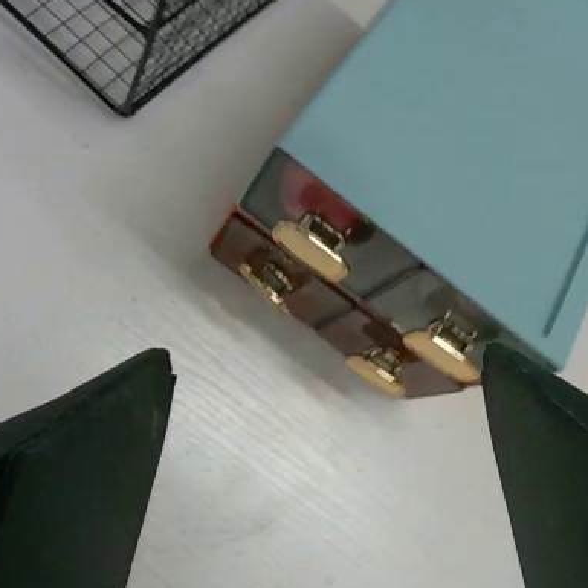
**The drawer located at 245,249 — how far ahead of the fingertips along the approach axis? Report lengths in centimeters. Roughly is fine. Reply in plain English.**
Counting only the direction the gripper points, the drawer located at 245,249 is ahead of the jaw tips by 15 cm.

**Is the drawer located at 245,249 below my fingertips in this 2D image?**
No.

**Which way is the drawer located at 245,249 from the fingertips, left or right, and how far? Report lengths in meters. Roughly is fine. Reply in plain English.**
Seen from the wrist camera, the drawer located at 245,249 is offset from the fingertips by 0.05 m left.

